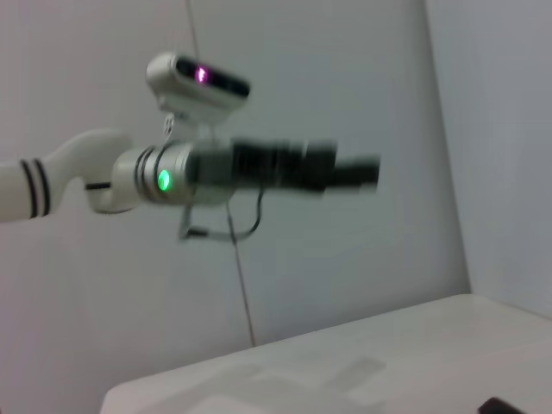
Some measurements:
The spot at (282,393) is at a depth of 635 millimetres.
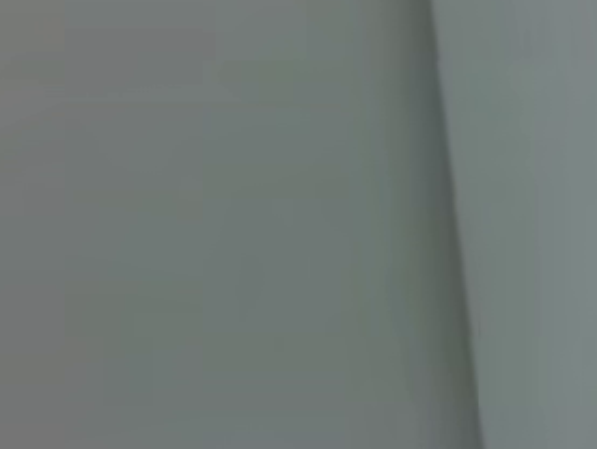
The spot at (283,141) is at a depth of 869 millimetres.
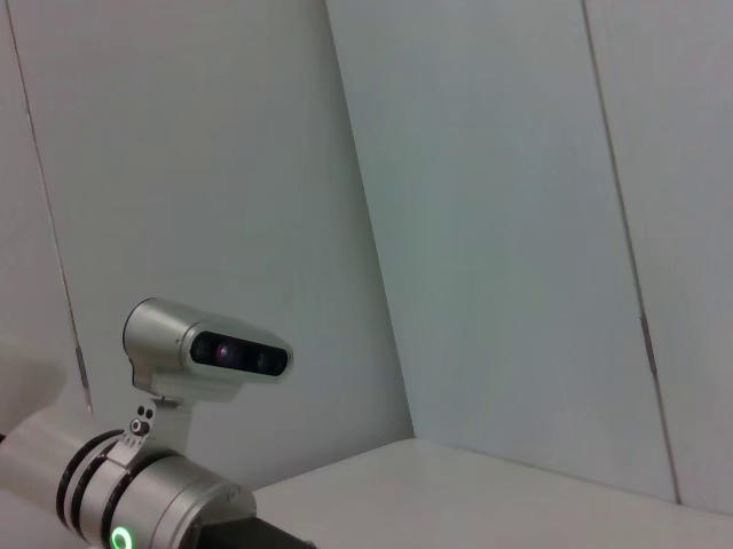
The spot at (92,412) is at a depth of 746 millimetres.
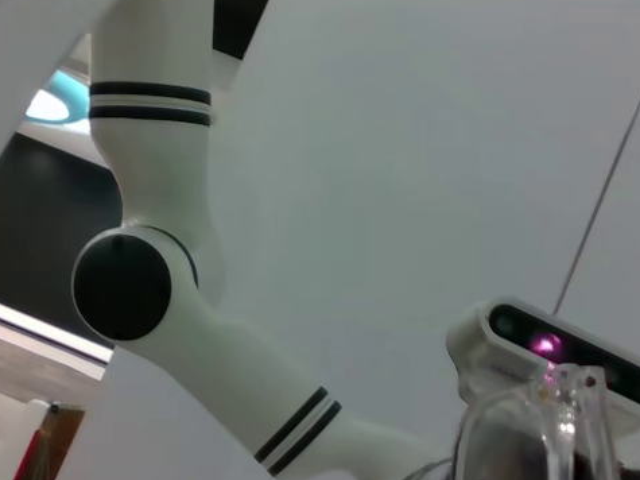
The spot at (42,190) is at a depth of 3958 millimetres.
